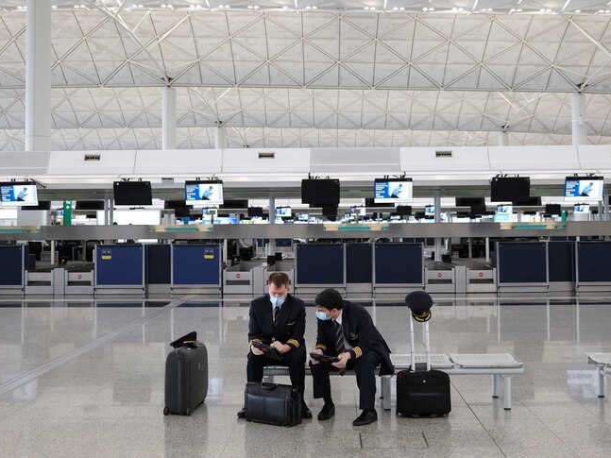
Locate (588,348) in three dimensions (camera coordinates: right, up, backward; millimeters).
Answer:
(4200, -1778, -8381)

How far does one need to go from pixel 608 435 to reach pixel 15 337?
9.19m

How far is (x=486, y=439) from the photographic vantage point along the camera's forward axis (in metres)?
4.78

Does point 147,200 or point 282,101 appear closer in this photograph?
point 147,200

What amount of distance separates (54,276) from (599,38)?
2728 cm

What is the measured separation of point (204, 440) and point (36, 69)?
16.3m

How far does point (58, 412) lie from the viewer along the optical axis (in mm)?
5686

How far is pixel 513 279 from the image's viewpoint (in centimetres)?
1695

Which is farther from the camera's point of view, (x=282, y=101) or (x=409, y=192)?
(x=282, y=101)

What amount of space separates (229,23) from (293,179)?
1614 cm

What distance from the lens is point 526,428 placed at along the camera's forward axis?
5023 mm

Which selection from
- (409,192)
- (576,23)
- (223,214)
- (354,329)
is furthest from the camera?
(223,214)

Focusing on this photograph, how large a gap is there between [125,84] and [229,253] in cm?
1311

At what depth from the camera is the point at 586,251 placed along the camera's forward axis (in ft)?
55.0

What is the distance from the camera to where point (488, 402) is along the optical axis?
585 cm

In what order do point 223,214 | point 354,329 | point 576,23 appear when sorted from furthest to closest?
point 223,214 → point 576,23 → point 354,329

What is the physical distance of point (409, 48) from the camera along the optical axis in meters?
30.4

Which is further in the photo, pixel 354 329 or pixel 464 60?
pixel 464 60

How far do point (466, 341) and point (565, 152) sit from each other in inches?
364

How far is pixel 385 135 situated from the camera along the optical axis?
53.2m

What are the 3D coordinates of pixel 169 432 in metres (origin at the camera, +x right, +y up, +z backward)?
(-1.19, -1.79, -5.08)

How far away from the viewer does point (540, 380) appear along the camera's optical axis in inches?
261

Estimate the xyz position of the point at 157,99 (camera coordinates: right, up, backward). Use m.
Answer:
(-10.58, 9.25, -41.33)
